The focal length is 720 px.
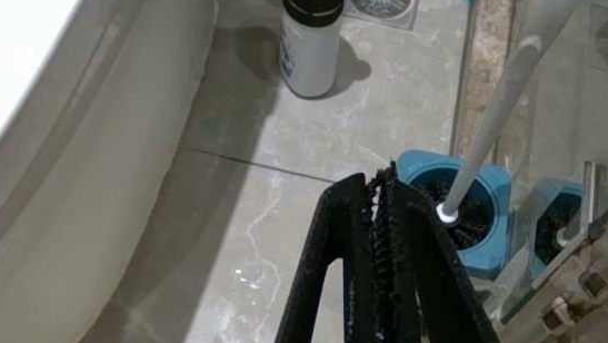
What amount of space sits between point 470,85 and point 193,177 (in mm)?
329

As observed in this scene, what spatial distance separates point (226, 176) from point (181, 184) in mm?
51

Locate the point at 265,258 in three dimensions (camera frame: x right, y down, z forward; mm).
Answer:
(-42, 95, 769)

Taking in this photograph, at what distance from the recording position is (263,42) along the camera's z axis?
91.4 cm

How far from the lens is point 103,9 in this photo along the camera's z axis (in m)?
0.430

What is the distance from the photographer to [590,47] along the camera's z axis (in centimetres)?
87.9

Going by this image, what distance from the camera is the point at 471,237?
61.0 cm

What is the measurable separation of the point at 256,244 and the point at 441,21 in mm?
390

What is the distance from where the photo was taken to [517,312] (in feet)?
1.784

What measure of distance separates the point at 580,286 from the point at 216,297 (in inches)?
16.24

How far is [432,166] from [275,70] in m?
0.323

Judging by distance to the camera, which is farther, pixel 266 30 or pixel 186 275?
pixel 266 30

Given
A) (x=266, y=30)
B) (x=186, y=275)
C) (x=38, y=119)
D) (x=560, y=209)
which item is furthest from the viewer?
(x=266, y=30)

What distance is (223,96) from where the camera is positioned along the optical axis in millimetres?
870

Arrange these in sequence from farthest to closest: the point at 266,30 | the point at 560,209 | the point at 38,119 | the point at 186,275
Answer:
the point at 266,30
the point at 186,275
the point at 560,209
the point at 38,119

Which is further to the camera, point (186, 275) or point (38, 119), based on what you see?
point (186, 275)

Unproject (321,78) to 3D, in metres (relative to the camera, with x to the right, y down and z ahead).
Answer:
(0.020, -0.105, 0.842)

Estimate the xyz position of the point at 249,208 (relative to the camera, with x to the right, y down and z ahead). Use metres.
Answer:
(-0.060, 0.043, 0.797)

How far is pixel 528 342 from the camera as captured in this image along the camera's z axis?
20.88 inches

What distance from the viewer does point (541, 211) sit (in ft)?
1.721

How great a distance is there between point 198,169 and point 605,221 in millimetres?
507

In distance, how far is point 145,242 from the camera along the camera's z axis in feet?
2.535
